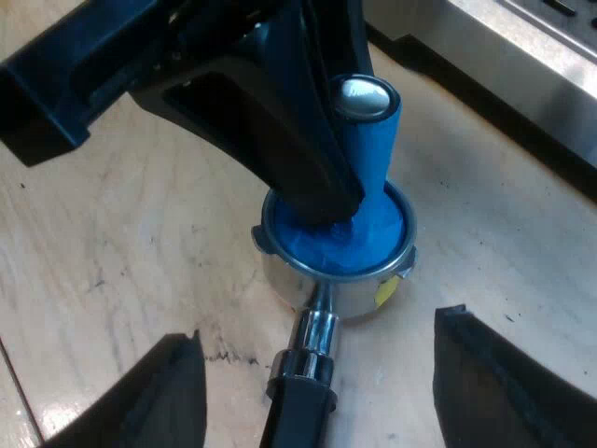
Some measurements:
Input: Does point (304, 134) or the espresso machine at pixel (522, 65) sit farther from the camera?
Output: The farther one is the espresso machine at pixel (522, 65).
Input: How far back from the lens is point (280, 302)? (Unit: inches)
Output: Roughly 9.6 in from the viewpoint.
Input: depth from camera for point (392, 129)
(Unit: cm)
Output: It's 17.8 cm away.
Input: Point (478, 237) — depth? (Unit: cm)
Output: The depth is 25.5 cm.
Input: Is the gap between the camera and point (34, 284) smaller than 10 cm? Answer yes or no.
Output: No.
